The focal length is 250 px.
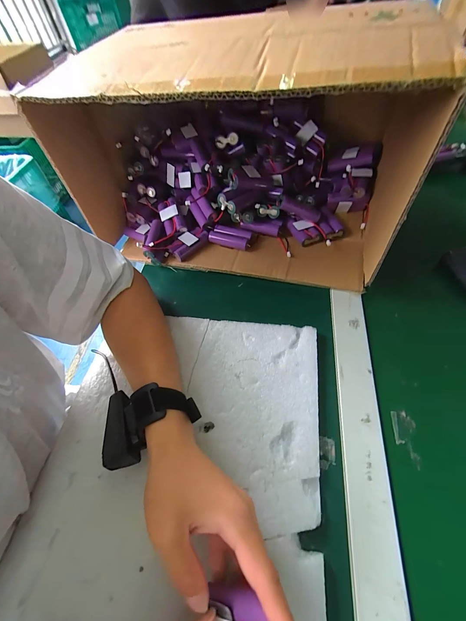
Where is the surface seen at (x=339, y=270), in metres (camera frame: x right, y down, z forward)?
(0.158, -0.055, 0.384)

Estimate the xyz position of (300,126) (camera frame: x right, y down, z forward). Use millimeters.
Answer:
(106, -282, 433)

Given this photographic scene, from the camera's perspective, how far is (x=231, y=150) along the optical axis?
43.3 cm

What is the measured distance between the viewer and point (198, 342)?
321 mm

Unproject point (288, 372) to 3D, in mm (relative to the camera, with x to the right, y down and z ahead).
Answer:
(64, 74, 286)

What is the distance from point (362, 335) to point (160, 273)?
316 mm

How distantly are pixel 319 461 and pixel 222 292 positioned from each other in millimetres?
250

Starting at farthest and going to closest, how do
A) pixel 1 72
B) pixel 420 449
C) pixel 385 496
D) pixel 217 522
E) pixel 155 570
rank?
pixel 1 72 > pixel 420 449 > pixel 385 496 > pixel 155 570 > pixel 217 522

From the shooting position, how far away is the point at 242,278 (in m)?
0.401

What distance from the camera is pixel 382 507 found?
21.2 cm

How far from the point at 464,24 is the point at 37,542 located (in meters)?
1.756

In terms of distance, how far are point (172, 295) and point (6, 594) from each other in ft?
1.125

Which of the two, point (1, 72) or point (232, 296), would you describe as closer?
point (232, 296)

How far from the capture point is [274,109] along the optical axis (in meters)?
0.419

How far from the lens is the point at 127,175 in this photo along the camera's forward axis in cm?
46.3

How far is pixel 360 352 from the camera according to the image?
30.6 cm

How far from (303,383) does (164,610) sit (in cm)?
22.9

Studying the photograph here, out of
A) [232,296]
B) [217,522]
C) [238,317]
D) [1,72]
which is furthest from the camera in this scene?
[1,72]

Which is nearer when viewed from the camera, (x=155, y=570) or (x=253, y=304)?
(x=155, y=570)

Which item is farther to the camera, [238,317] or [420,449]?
[420,449]

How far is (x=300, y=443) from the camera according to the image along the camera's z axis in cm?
24.1

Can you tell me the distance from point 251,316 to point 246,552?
0.798ft

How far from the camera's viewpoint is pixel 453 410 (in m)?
0.486
